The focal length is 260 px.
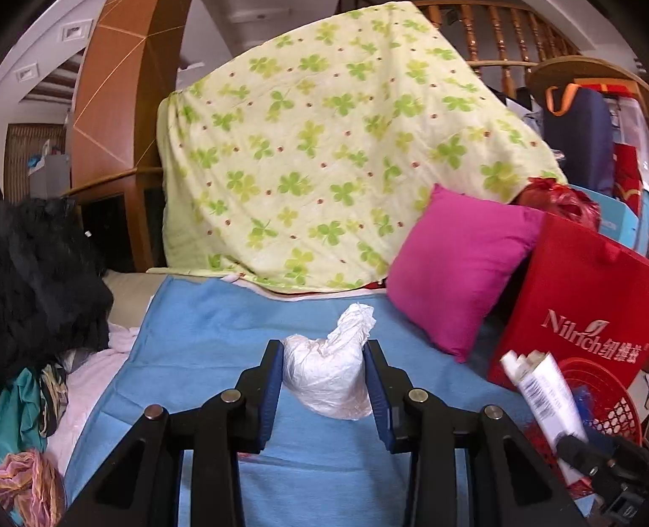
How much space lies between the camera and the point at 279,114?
0.893 metres

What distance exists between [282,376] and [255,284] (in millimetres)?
669

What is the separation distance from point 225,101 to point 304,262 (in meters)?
0.746

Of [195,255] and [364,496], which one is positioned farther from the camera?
[195,255]

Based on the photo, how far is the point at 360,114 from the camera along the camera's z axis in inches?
36.04

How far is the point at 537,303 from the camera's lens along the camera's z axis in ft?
1.001

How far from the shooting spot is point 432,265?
563mm

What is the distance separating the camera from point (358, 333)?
4.66 inches

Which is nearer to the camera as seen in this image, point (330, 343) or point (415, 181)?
point (330, 343)

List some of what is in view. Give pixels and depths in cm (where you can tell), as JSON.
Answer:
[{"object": "crumpled white plastic bag", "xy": [328, 377], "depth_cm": 10.3}, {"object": "pink cushion", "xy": [460, 265], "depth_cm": 49.5}, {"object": "red Nilrich tote bag", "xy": [575, 303]}, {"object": "clover-print sheet", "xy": [321, 151], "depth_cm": 94.3}, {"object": "blue blanket", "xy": [203, 328], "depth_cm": 56.6}]

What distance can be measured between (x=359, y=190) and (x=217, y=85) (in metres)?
0.763

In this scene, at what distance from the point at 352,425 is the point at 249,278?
529mm

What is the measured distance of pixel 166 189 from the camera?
35.33 inches

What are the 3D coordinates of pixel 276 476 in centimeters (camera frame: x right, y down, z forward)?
(-6.3, 28.1, 25.3)

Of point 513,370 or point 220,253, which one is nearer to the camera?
point 513,370

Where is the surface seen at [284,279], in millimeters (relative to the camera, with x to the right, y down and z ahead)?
(-131, 53, 846)

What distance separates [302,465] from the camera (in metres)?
0.272

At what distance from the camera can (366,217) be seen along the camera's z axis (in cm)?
98.1
